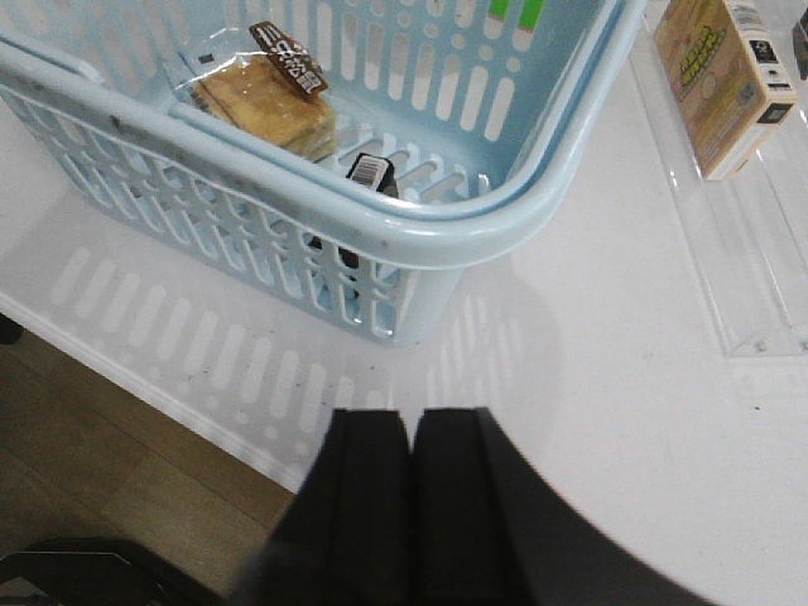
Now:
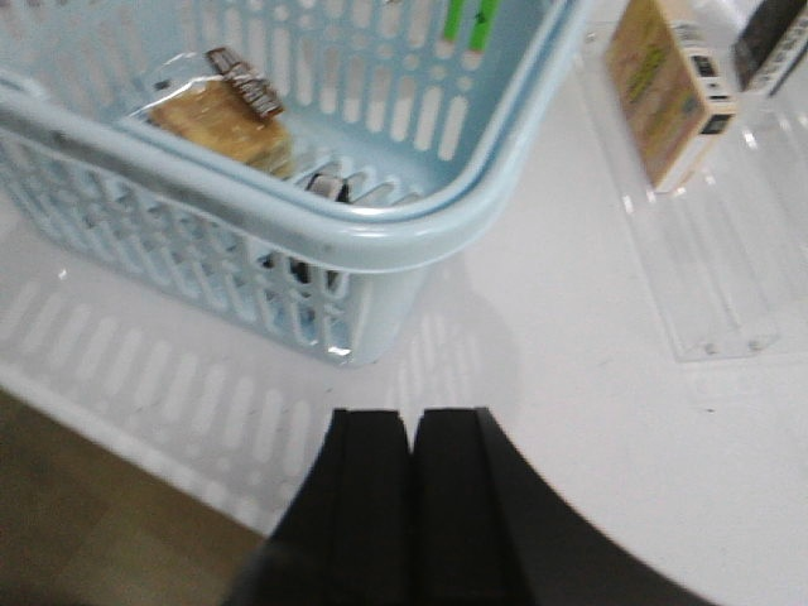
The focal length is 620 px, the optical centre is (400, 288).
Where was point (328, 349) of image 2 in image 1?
[373, 329]
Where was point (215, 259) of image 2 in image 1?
[264, 239]
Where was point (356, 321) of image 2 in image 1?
[401, 305]
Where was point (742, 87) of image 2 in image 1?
[804, 75]
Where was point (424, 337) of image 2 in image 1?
[463, 320]
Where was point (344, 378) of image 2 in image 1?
[386, 356]
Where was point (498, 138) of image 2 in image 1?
[554, 133]
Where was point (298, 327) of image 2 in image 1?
[344, 307]
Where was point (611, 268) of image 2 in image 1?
[655, 256]
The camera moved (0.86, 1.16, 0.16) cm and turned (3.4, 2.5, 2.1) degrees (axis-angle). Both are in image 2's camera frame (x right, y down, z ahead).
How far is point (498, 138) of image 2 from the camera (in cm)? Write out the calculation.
Same point in image 1: (554, 133)
Lens distortion: small
Without the rotation = (554, 133) rotated by (-3.4, -2.5, -2.1) degrees = (519, 168)
Shift in y = 168 - 138 = 30 px
Pixels from centre = 168 - 288 = -120 px
Depth = (focal length · move down - pixels from centre · move ahead) / shift = (620 · 1.16 - (-120) · 0.16) / 30 = (719.2 - (-19.2)) / 30 = 738.4 / 30 = 24.6 cm
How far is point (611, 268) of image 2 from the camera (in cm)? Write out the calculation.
Same point in image 1: (655, 256)
Lens distortion: small
Without the rotation = (655, 256) rotated by (-3.4, -2.5, -2.1) degrees = (623, 284)
Shift in y = 284 - 268 = 16 px
Pixels from centre = 284 - 288 = -4 px
Depth = (focal length · move down - pixels from centre · move ahead) / shift = (620 · 1.16 - (-4) · 0.16) / 16 = (719.2 - (-0.64)) / 16 = 719.84 / 16 = 45.0 cm
